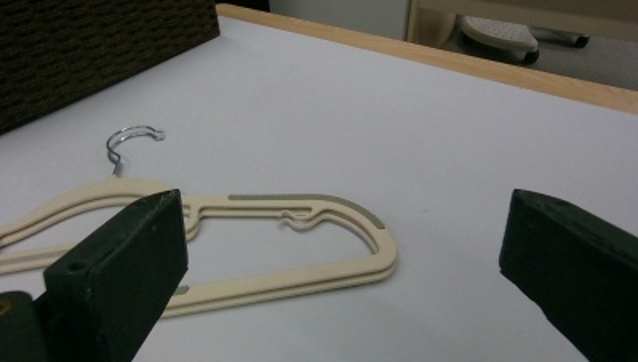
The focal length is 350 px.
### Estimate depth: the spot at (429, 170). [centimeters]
29.3 centimeters.

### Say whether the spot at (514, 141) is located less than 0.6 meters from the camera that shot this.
Yep.

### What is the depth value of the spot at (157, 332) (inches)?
7.9 inches.

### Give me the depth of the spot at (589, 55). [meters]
1.681 meters.

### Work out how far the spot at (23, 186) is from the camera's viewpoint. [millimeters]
301 millimeters.

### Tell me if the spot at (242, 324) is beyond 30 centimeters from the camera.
Nope.

